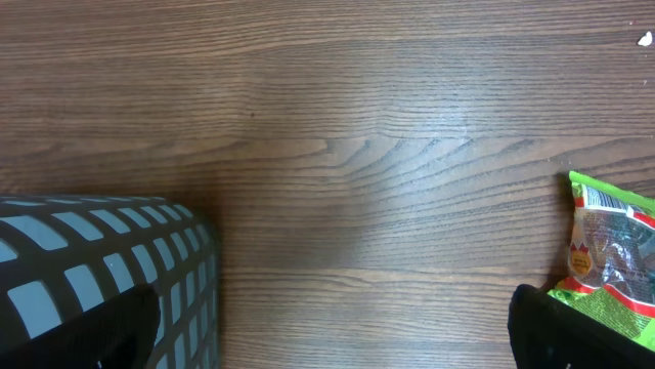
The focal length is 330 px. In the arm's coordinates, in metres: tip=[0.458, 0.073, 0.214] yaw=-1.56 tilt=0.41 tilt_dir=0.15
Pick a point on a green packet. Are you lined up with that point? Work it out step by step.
Green packet: at (606, 288)
Going straight down, the gripper lands at: (341, 209)
Error right in the image ≈ 0.224 m
Error up in the image ≈ -0.059 m
Image right, in the arm's axes = (cos(yaw), sin(yaw)) = (cos(-1.56), sin(-1.56)) = (0.011, -1.000)
Image up, in the arm's axes = (-sin(yaw), cos(yaw)) = (1.000, 0.011)
Move = error right × image right + error up × image up = 0.224 × (0.011, -1.000) + (-0.059) × (1.000, 0.011) = (-0.057, -0.225) m
Target = tip + move = (0.458, 0.073) + (-0.057, -0.225) = (0.401, -0.152) m
Distance to move = √((-0.057)² + (-0.225)²) = 0.232 m
Lined up (within 0.02 m)? 0.232 ≥ 0.02, so no
